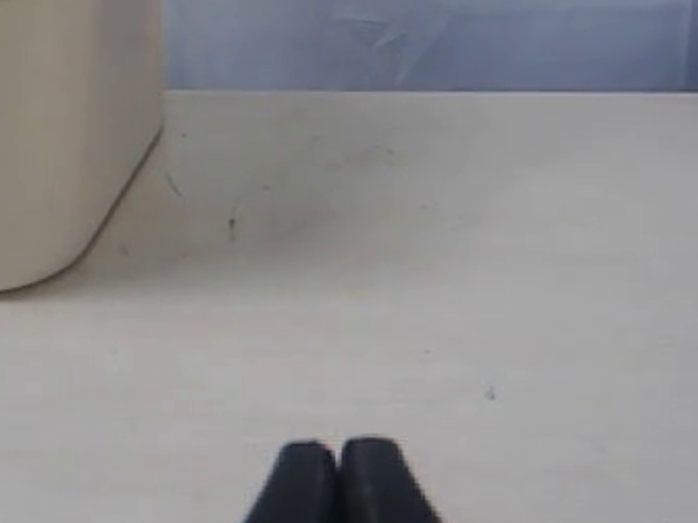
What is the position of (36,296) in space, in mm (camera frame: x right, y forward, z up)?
(-149, 491, -17)

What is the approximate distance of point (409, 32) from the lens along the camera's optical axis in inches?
31.11

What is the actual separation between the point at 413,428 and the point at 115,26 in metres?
0.255

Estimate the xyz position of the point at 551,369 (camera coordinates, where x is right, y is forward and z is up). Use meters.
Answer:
(0.086, 0.440, -0.046)

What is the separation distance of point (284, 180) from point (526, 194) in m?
0.138

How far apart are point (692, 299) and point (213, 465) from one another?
0.239 m

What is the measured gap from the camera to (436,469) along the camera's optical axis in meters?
0.390

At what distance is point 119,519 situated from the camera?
370 millimetres

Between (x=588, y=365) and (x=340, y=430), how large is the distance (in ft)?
0.373

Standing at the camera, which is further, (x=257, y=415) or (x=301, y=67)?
(x=301, y=67)

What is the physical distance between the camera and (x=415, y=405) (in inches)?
16.59

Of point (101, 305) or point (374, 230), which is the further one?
point (374, 230)

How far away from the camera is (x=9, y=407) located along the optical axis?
16.68 inches

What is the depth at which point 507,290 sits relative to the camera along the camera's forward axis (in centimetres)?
49.2

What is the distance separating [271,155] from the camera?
0.617m

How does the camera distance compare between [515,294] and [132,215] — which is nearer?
[515,294]

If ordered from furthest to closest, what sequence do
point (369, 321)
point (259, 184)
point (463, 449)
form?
point (259, 184)
point (369, 321)
point (463, 449)

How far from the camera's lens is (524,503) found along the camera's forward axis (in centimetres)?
37.6

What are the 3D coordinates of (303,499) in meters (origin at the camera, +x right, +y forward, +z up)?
(-0.004, 0.100, -0.023)

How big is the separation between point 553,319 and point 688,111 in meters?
0.261

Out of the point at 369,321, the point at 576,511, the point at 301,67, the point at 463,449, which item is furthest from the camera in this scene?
the point at 301,67

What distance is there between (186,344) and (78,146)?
11.0 cm

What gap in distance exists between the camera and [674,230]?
538mm
